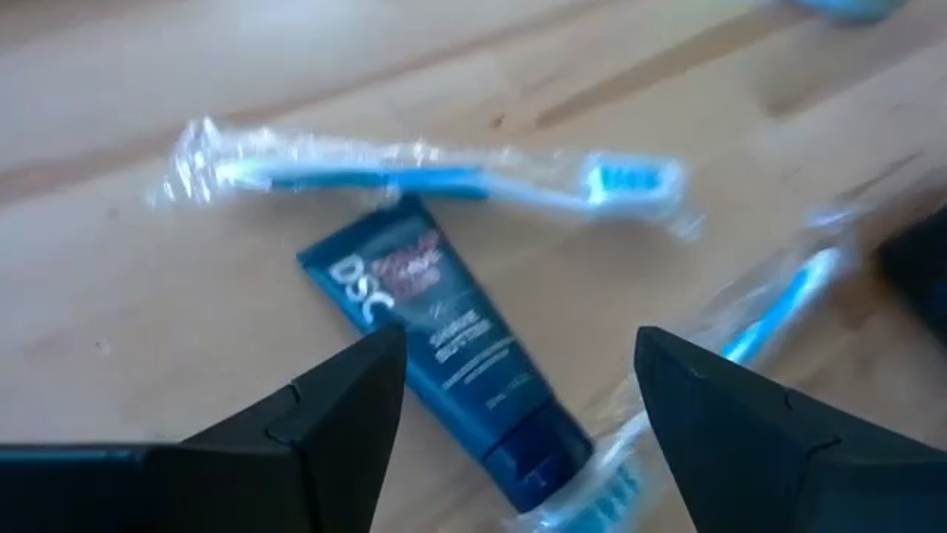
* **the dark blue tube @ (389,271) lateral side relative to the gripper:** left
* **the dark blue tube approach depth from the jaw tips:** 49 millimeters
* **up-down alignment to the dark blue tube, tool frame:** up 2 millimeters
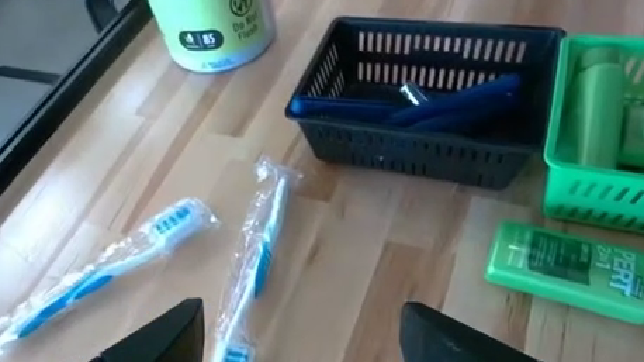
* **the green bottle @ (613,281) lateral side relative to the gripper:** right
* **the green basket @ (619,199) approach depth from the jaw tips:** 142 millimeters
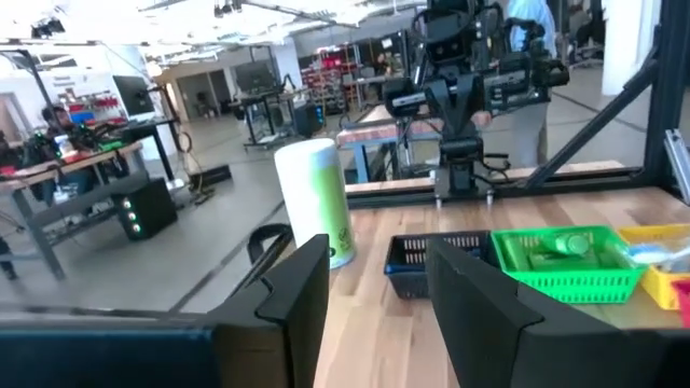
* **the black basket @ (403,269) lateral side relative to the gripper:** right
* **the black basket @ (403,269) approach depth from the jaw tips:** 331 millimeters
